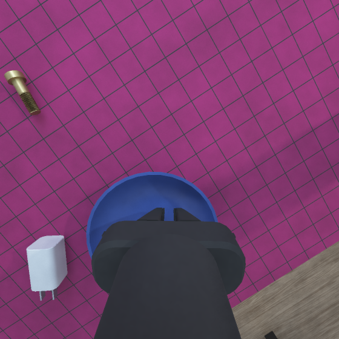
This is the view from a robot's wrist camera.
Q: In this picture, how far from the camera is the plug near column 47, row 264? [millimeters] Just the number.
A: 176
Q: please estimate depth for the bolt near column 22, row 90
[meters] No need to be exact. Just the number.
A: 0.17
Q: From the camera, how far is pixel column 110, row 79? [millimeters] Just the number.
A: 183
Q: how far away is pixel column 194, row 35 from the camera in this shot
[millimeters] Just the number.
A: 183
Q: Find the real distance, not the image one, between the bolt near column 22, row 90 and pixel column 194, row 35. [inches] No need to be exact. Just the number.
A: 7
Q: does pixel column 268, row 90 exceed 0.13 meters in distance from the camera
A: Yep.
